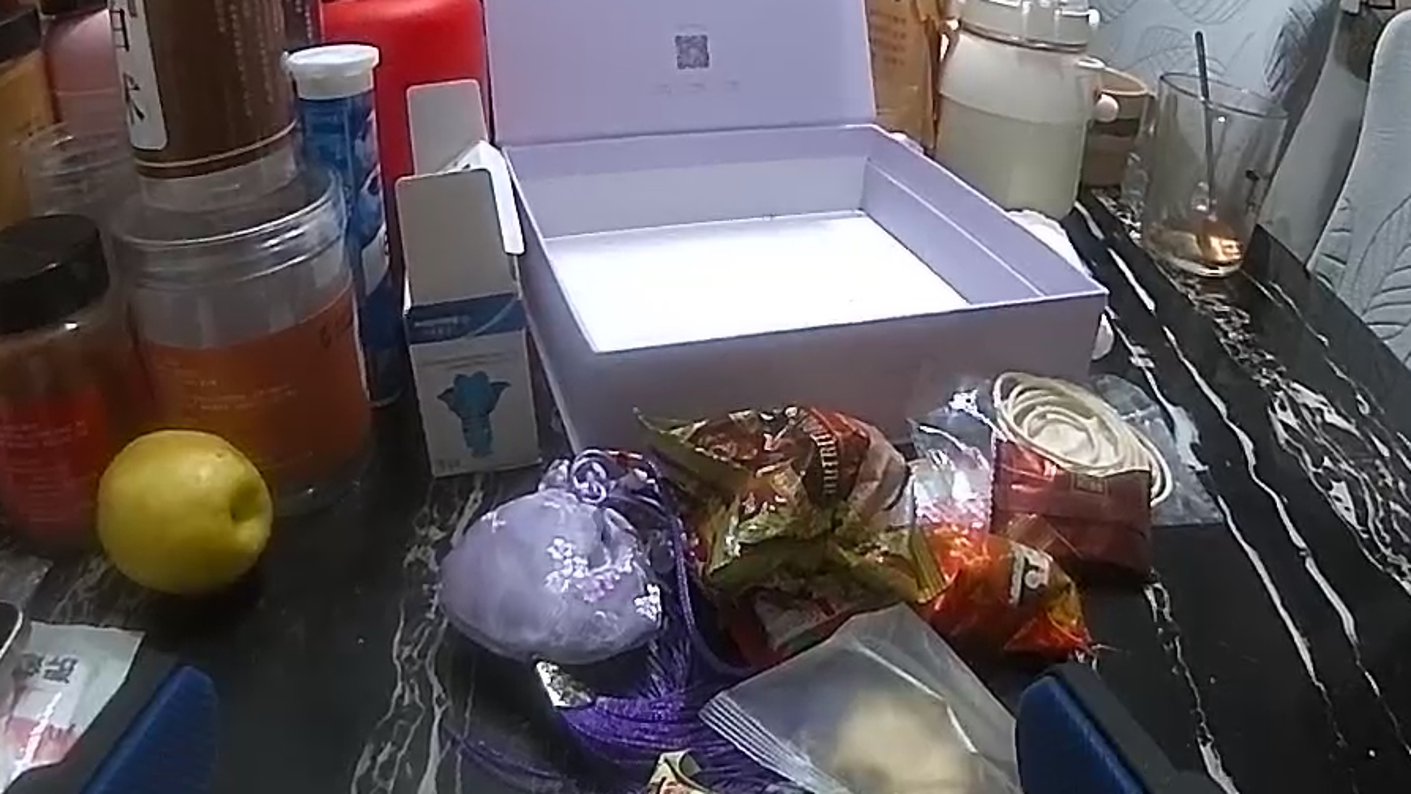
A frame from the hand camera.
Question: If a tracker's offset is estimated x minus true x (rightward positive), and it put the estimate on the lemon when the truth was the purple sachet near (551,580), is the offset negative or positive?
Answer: negative

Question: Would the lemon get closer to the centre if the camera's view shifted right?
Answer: no

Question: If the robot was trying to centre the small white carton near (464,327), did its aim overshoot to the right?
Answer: yes

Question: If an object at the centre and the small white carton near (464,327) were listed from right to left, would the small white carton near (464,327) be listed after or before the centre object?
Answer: after

